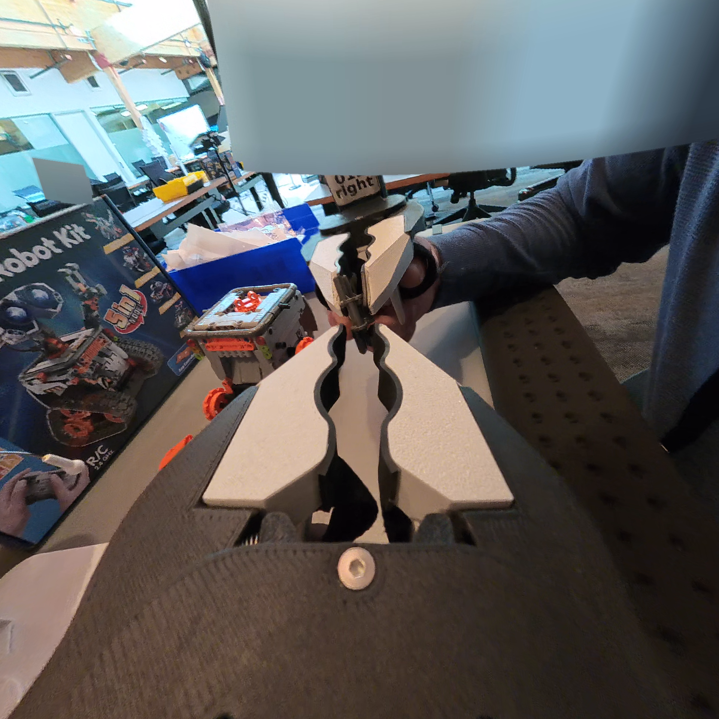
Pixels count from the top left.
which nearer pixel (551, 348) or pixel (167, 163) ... pixel (551, 348)
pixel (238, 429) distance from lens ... 3.1 in
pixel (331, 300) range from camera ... 6.1 in
